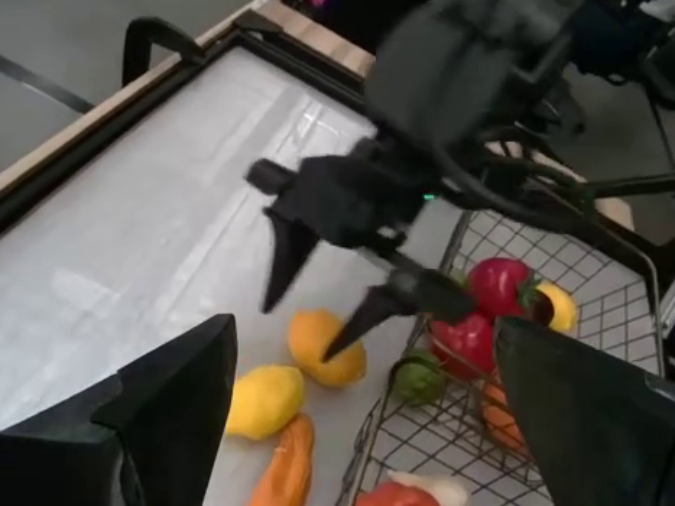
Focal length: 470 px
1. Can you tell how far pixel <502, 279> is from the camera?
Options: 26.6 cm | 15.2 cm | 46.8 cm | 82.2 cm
46.8 cm
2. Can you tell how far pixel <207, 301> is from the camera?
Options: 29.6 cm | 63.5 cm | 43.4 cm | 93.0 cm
43.4 cm
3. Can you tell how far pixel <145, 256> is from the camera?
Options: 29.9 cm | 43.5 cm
43.5 cm
